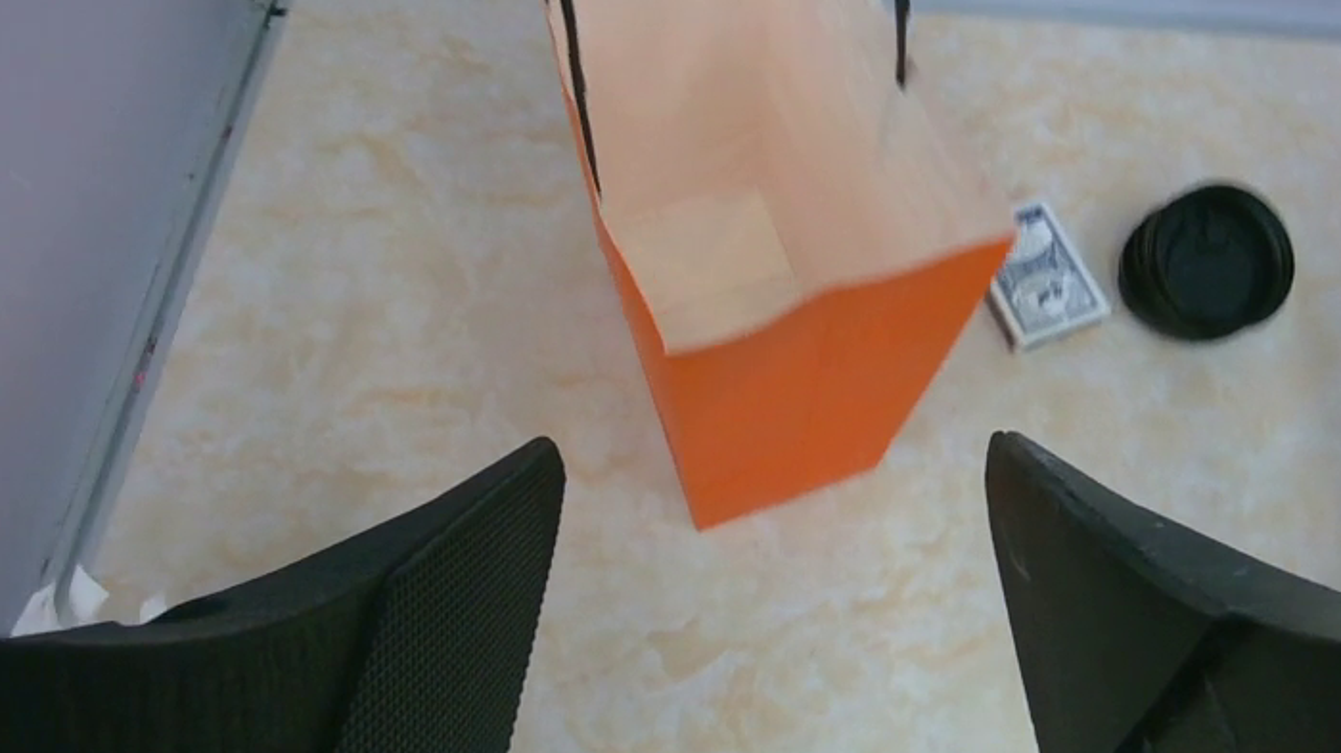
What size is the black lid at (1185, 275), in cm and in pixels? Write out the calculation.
Real size ≈ 10.3 cm
Edges: (1127, 305), (1283, 227)
Size in pixels = sqrt((1283 - 1127)^2 + (305 - 227)^2) = 174 px
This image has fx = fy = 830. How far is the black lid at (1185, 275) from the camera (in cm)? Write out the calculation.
Distance from the camera = focal length * real size / size in pixels = 830 * 10.3 / 174 = 49.1 cm
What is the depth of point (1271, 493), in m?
0.491
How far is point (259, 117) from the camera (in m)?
0.562
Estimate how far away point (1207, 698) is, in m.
0.073
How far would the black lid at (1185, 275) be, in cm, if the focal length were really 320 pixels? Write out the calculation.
Distance from the camera = focal length * real size / size in pixels = 320 * 10.3 / 174 = 18.9 cm
